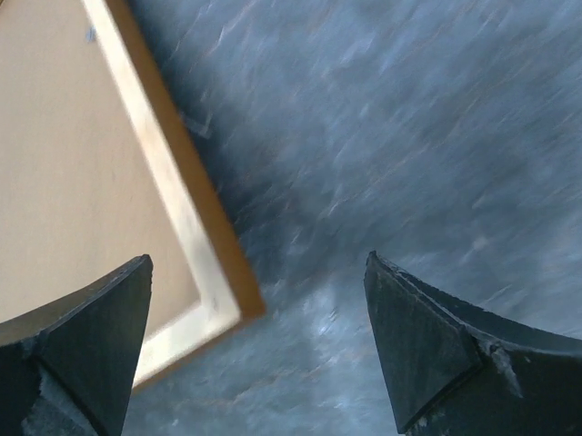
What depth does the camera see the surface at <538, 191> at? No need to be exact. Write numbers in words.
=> one hundred fifty-seven millimetres
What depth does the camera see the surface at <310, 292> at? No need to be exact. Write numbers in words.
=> one hundred ninety-nine millimetres
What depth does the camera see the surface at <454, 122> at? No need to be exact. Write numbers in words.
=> one hundred seventy millimetres
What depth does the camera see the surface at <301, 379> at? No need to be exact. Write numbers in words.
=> two hundred two millimetres
